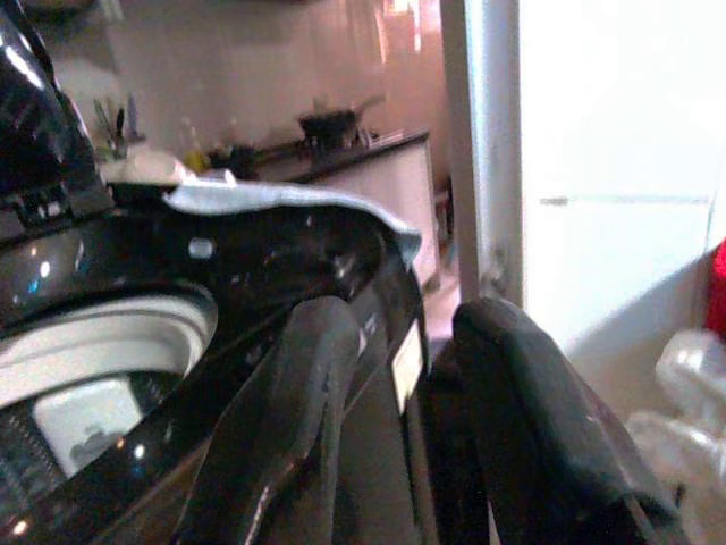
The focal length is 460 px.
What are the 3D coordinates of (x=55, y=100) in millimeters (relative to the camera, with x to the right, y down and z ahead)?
(-333, -183, 486)

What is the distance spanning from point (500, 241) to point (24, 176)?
49.1cm

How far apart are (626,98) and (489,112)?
98 millimetres

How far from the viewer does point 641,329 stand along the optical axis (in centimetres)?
40.6

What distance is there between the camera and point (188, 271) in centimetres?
49.5

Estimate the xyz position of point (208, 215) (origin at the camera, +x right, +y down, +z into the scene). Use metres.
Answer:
(-0.163, -0.059, 0.470)

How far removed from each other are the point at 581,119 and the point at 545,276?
13.9cm

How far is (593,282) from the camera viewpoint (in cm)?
40.9

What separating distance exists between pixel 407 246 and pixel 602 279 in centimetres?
17.9

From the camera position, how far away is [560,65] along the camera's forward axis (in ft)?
1.129

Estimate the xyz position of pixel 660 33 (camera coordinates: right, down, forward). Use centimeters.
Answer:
(19.6, -16.1, 30.9)

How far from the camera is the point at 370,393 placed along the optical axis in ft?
1.094

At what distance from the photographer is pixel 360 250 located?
37.3 cm

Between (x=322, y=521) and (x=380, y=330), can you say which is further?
(x=380, y=330)

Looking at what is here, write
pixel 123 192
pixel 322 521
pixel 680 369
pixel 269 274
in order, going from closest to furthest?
pixel 322 521 → pixel 680 369 → pixel 269 274 → pixel 123 192

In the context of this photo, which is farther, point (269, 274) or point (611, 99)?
point (269, 274)

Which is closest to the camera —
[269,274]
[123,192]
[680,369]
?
[680,369]

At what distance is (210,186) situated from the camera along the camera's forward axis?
17.83 inches

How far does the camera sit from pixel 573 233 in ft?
1.302

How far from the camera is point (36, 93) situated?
1.531 feet

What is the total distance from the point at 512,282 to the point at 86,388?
581mm

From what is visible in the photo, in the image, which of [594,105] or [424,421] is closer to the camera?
[594,105]

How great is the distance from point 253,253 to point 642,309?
35.0 centimetres
